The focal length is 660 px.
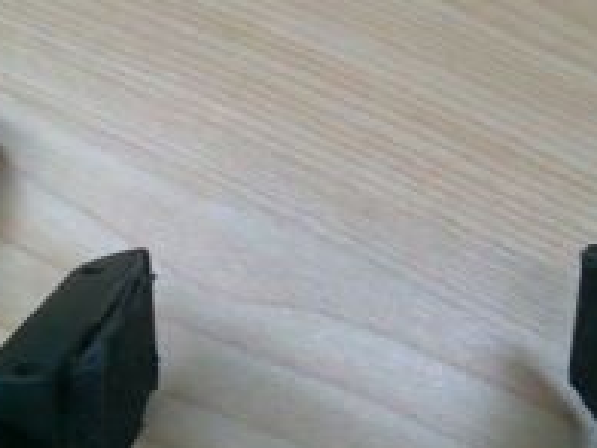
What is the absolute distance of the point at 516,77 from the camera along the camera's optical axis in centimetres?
14.8

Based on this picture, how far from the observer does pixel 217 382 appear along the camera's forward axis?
0.110m

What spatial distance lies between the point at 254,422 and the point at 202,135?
2.34 inches

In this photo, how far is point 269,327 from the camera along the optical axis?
115 mm

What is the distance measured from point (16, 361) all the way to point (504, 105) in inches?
4.46

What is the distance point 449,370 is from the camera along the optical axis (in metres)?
0.112

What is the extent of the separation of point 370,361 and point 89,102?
79 mm

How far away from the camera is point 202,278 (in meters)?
0.119

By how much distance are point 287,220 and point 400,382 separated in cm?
3.7

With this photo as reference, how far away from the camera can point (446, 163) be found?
0.135 metres

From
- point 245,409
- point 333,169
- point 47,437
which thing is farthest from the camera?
point 333,169

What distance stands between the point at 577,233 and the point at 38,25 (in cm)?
12.4

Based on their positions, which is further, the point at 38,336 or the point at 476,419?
the point at 476,419

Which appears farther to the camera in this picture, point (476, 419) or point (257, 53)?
point (257, 53)

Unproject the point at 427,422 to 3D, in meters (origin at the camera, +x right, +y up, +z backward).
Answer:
(0.021, -0.033, -0.108)

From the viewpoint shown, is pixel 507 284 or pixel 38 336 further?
pixel 507 284

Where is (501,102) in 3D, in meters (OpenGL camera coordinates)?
(0.044, 0.026, -0.144)

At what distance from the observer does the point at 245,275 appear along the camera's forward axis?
0.394 feet

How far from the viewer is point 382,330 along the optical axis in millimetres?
116

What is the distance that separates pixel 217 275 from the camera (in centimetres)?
12.0

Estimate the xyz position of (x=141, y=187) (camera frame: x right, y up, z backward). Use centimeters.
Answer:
(-3.0, 0.7, -12.9)

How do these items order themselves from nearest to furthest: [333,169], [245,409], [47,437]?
[47,437], [245,409], [333,169]

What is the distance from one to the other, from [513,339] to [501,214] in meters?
0.026
